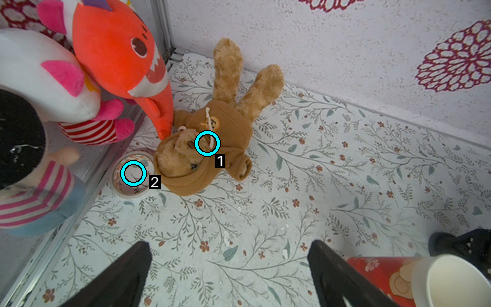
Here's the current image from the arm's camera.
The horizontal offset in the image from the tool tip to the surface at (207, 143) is 4.6 cm left.
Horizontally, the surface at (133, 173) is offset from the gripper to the left.
